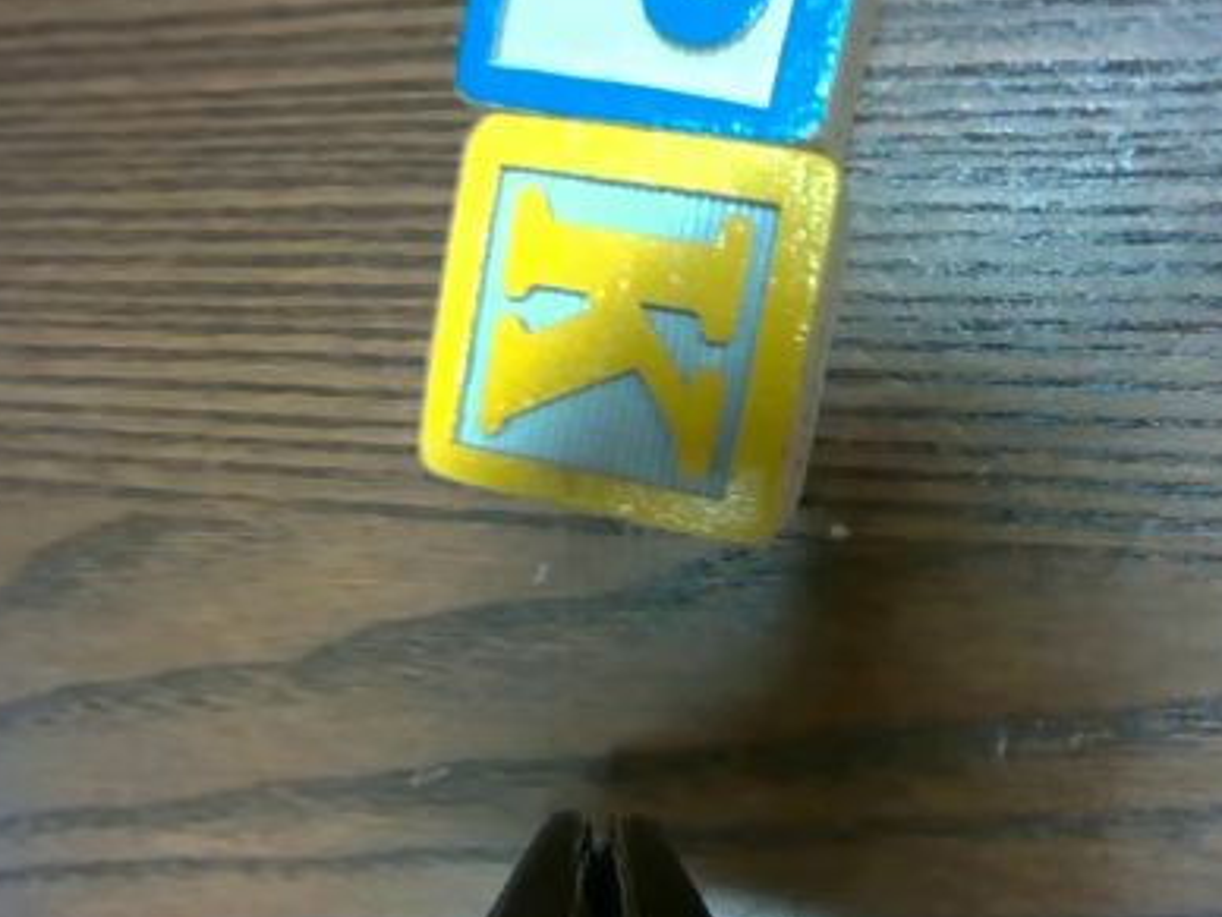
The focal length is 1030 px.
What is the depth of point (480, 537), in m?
0.116
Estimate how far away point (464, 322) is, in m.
0.083
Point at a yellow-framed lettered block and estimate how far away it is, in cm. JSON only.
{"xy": [644, 263], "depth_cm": 7.9}
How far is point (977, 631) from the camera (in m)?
0.104
